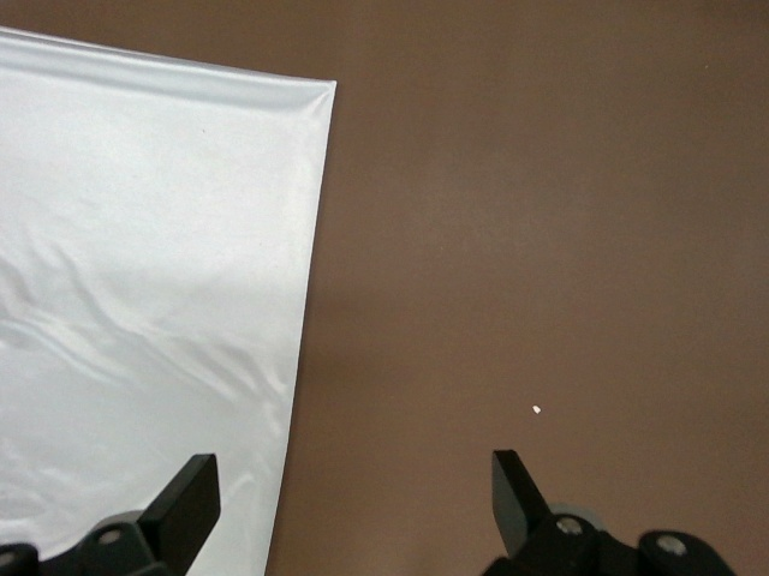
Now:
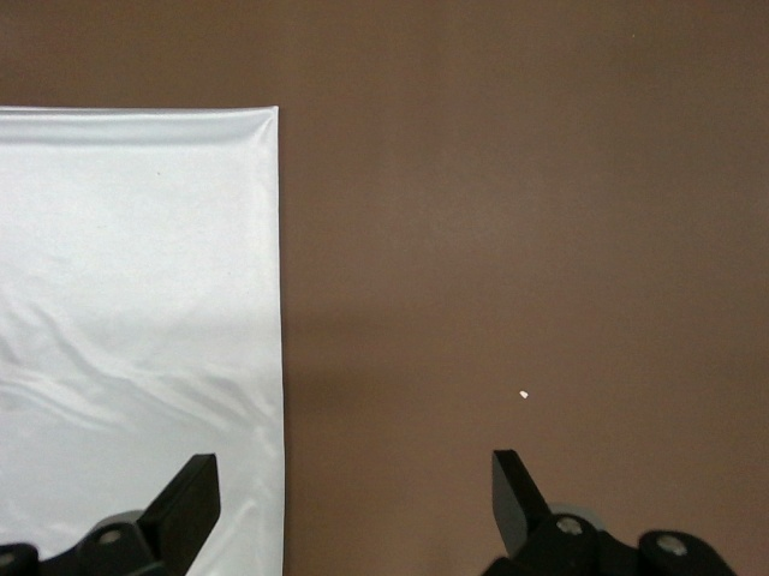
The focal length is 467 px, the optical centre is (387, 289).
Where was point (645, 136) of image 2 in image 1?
[699, 170]
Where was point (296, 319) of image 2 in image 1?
[321, 300]
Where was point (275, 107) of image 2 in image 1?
[334, 82]
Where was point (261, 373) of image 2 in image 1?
[277, 350]
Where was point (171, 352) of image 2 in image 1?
[189, 314]
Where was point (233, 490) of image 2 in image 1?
[232, 461]
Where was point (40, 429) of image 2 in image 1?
[45, 371]
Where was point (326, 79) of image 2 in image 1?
[389, 62]
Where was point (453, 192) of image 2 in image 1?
[499, 197]
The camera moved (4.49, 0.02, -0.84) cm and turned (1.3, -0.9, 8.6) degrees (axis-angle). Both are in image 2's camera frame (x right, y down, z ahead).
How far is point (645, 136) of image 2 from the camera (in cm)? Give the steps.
Match in image 1: (699, 170)
Lens distortion: small
With the camera's turn undone = (699, 170) rotated by (-1.3, 0.9, -8.6) degrees = (687, 134)
Parallax in x = 687 − 645 = 42 px
Pixels from centre = 687 − 387 = 300 px
Depth = (focal length × move right − pixels from centre × move ahead) / parallax = (467 × 4.49 − 300 × (-0.84)) / 42 = (2096.83 − (-252)) / 42 = 2348.83 / 42 = 55.9 cm
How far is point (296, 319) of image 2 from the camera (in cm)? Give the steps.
Match in image 1: (321, 300)
Lens distortion: small
With the camera's turn undone = (321, 300) rotated by (-1.3, 0.9, -8.6) degrees = (332, 320)
Parallax in x = 332 − 296 = 36 px
Pixels from centre = 332 − 387 = -55 px
Depth = (focal length × move right − pixels from centre × move ahead) / parallax = (467 × 4.49 − (-55) × (-0.84)) / 36 = (2096.83 − 46.2) / 36 = 2050.63 / 36 = 57.0 cm
